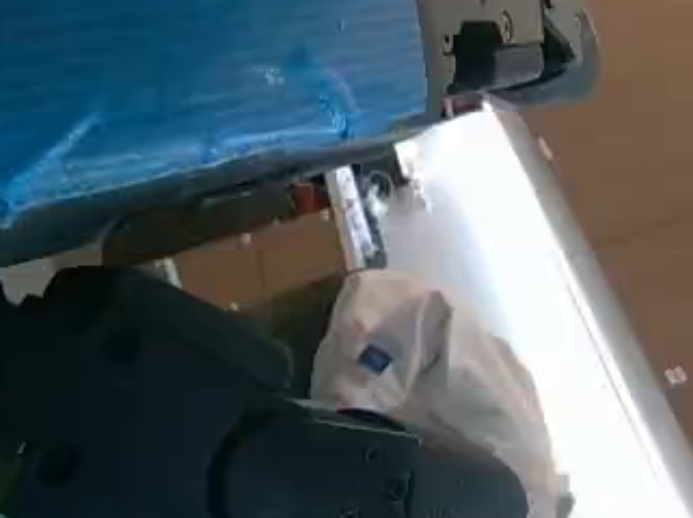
**Question:** How much further away from here is the spot at pixel <514, 234> than the spot at pixel <601, 434>? Use m. No need to be exact.
**Answer:** Depth difference is 0.7 m.

**Question:** How much further away from here is the spot at pixel <599, 134> than the spot at pixel <609, 491>? Use m. No need to be exact.
**Answer:** Depth difference is 0.6 m.

**Question:** Estimate the distance between the camera and the spot at pixel <666, 117>. Use m. No need to be exact.
**Answer:** Looks like 2.8 m.

**Question:** What's the camera's distance to the spot at pixel <573, 201>? Use m. No need to be exact.
**Answer:** Somewhere near 2.6 m.

**Question:** Work out how far the spot at pixel <609, 491> is from the spot at pixel <573, 201>. Use m. No need to be exact.
**Answer:** ~0.9 m

**Question:** How far from the camera would you say the spot at pixel <521, 285> is? Use m. No need to be exact.
**Answer:** Maybe 2.8 m.

**Question:** How far is the spot at pixel <514, 234> from the spot at pixel <599, 134>? Use m. No need to be exact.
**Answer:** Just about 0.5 m.

